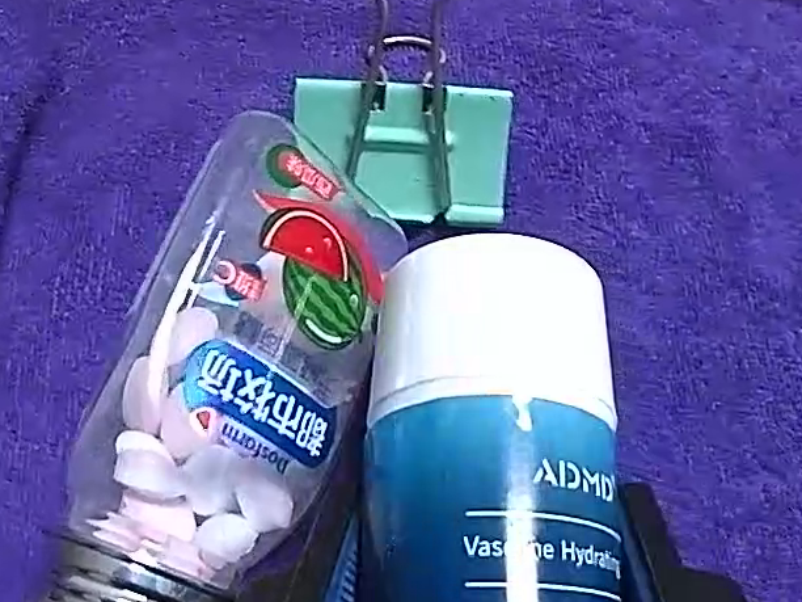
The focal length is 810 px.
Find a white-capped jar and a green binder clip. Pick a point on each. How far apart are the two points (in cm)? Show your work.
White-capped jar: at (489, 589), depth ≈ 8.7 cm
Green binder clip: at (423, 151), depth ≈ 14.8 cm
Gap in the image plane ≈ 6.2 cm
Depth gap = 14.8 - 8.7 = 6.1 cm
Distance = sqrt(gap in the image plane^2 + depth gap^2) = sqrt(6.2^2 + 6.1^2) = 8.7 cm
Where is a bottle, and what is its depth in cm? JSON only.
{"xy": [212, 429], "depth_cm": 9.8}
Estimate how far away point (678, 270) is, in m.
0.157
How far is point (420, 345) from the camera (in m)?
0.103
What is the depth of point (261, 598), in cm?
8.6
